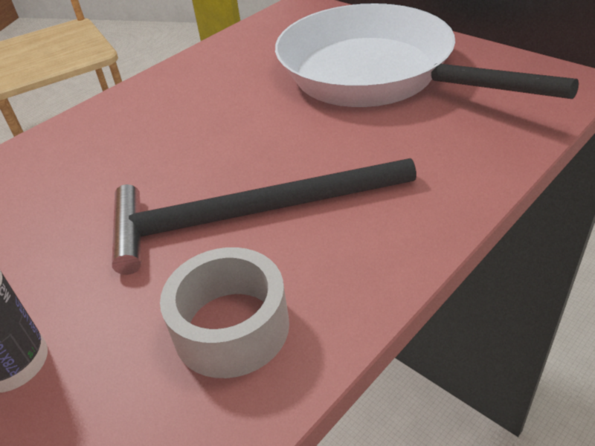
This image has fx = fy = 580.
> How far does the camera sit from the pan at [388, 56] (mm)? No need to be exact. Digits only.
834
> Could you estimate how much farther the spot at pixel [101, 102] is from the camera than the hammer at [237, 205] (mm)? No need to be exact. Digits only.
223
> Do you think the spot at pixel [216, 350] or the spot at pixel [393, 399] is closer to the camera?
spot at pixel [216, 350]
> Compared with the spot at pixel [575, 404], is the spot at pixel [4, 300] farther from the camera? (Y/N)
N.
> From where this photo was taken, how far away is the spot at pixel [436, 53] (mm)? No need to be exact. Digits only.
802
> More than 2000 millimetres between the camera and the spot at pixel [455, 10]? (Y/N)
N.
